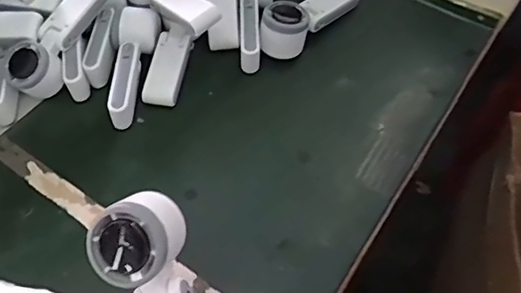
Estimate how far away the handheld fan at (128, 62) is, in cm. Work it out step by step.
Edges: (142, 7), (124, 130)
Real span ≈ 15.2 cm
Apparent span = sqrt((142 - 124)^2 + (130 - 7)^2) = 124 px
Focal length ≈ 520 px
Depth = focal length * real span / apparent span = 520 * 15.2 / 124 = 63.7 cm
